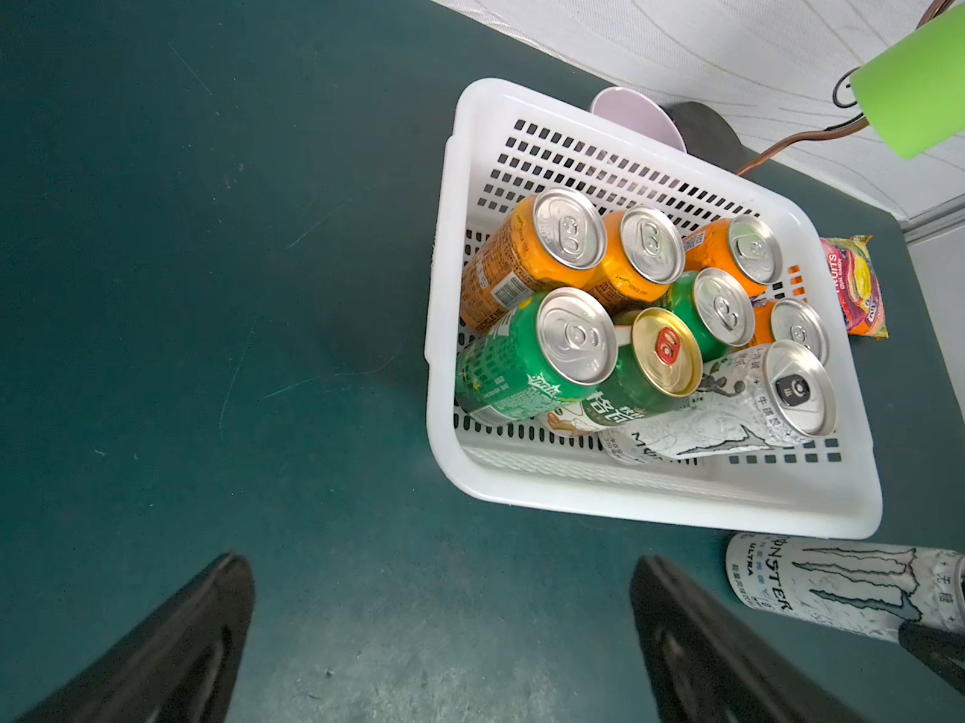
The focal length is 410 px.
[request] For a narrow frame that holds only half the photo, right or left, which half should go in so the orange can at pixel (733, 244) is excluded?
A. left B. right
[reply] A
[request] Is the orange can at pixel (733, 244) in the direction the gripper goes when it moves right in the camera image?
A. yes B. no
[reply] A
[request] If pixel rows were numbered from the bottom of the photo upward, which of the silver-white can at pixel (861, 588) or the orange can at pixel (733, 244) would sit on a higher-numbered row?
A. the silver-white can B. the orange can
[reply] B
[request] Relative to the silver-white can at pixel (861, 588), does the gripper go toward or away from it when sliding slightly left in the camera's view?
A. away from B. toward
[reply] A
